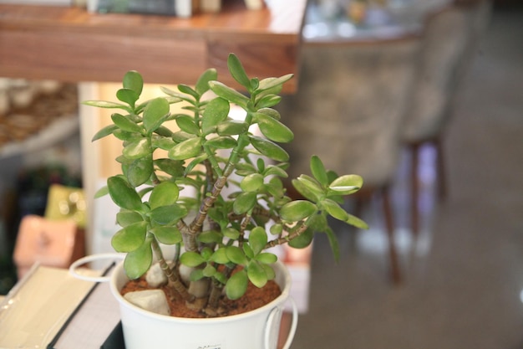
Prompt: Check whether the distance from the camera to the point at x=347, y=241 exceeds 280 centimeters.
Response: Yes.

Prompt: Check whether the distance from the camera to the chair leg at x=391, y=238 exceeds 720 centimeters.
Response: No.

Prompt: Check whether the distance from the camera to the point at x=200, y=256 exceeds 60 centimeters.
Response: Yes.

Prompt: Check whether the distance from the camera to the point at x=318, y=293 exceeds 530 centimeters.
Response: No.

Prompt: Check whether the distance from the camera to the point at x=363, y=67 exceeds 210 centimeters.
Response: Yes.

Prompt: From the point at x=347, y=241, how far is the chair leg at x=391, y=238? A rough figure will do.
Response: 0.30 meters.

